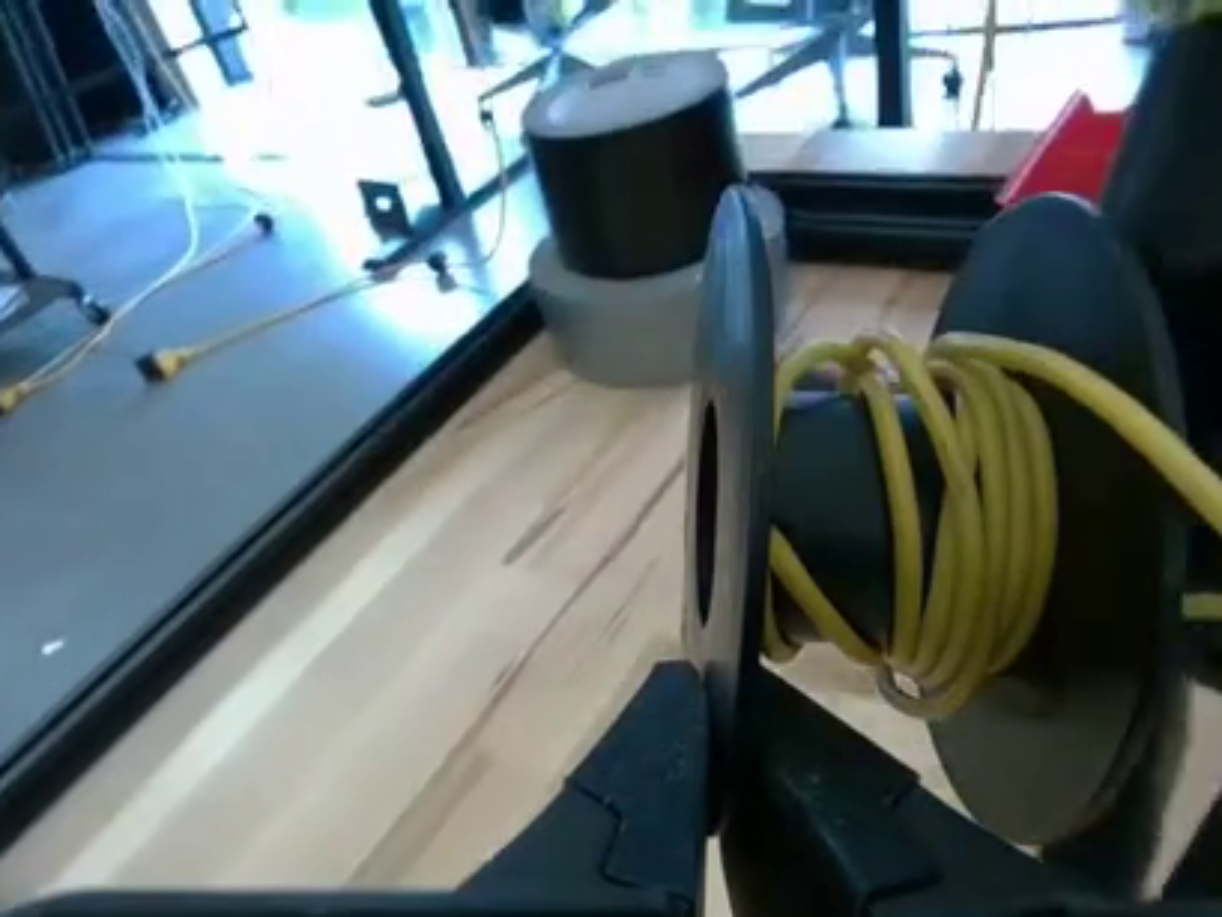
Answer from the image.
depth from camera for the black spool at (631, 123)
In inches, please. 16.8
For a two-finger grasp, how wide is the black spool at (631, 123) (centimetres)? 9.5
